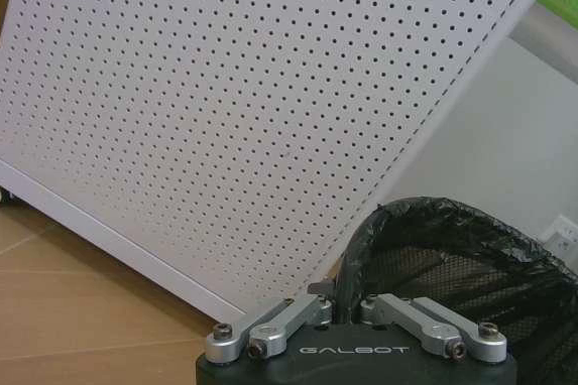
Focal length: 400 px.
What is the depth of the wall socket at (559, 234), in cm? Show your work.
Physical span ~ 7.7 cm
Endpoints: (550, 226), (573, 246)
Span in pixels = sqrt((573 - 550)**2 + (246 - 226)**2) = 30 px
Distance = focal length * physical span / span in pixels = 400 * 7.7 / 30 = 102.7 cm
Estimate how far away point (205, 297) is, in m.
0.609
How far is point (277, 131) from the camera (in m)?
0.503
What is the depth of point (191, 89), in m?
0.502
